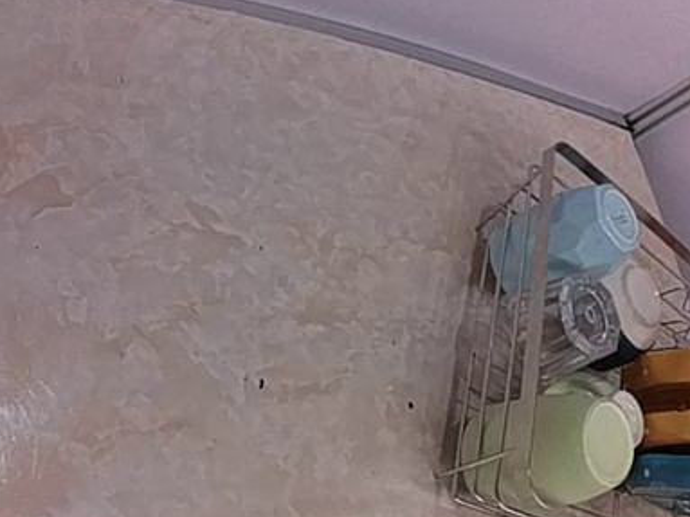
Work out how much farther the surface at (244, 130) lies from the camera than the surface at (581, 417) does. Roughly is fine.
11 centimetres.
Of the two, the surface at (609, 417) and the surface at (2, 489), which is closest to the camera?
The surface at (2, 489).
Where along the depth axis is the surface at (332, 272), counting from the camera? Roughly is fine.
47 centimetres.
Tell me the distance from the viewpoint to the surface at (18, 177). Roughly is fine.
37 centimetres.
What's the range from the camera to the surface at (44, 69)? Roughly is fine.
40 centimetres.
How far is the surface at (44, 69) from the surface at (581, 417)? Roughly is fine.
43 centimetres.
